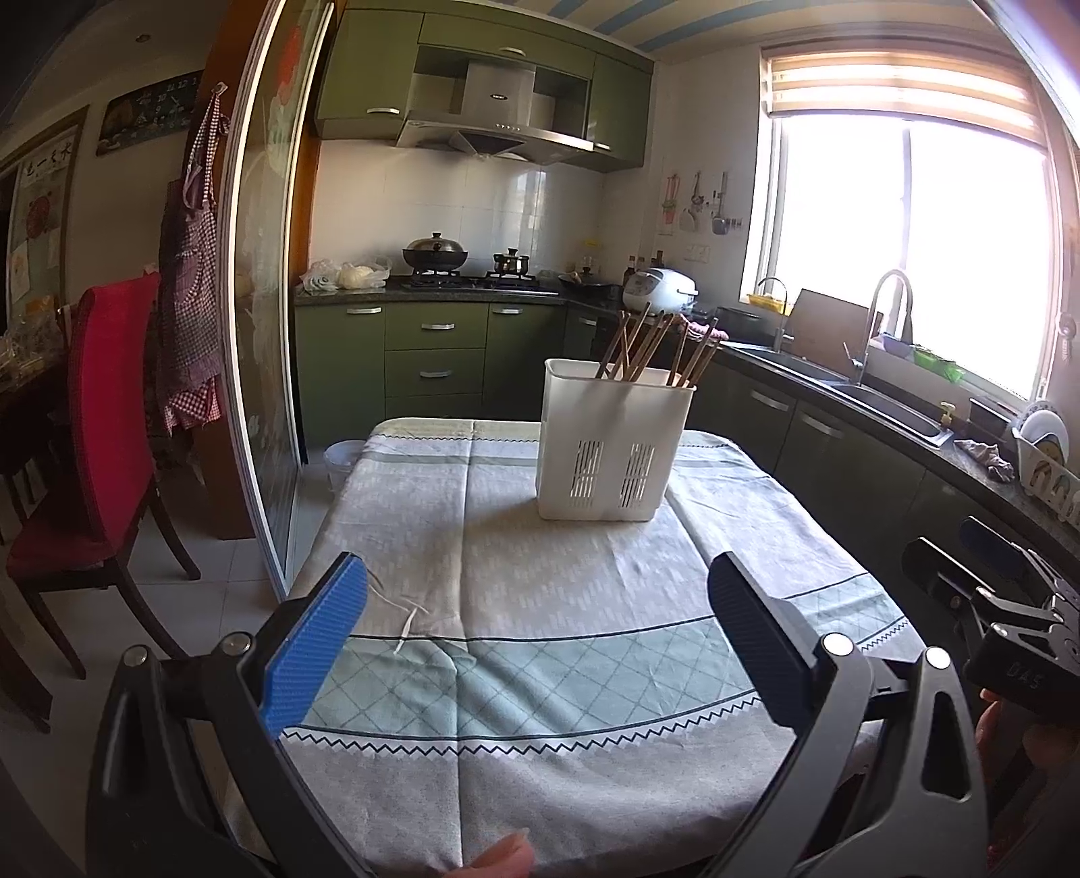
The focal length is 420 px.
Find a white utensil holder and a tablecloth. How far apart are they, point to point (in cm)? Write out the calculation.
White utensil holder: at (611, 448), depth ~ 39.9 cm
Tablecloth: at (540, 668), depth ~ 26.5 cm
Offset in the image plane ~ 16.9 cm
Depth offset = 39.9 - 26.5 = 13.4 cm
Distance = sqrt(offset in the image plane**2 + depth offset**2) = sqrt(16.9**2 + 13.4**2) = 21.6 cm
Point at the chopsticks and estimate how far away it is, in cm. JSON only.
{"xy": [651, 348], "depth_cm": 35.4}
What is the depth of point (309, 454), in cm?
175.3
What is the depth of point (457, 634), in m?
0.284
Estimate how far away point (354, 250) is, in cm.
188.9
